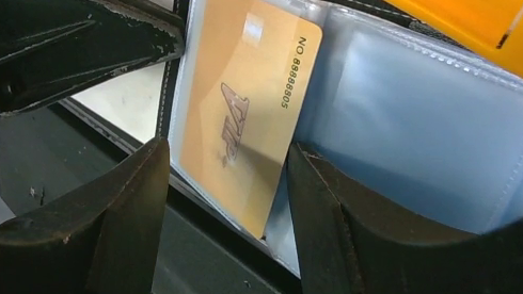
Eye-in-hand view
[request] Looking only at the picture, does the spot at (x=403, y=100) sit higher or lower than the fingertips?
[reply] higher
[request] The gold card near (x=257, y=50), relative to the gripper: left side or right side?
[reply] right
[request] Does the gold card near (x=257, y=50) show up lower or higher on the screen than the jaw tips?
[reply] higher
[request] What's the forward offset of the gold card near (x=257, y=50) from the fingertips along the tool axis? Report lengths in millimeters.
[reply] 26
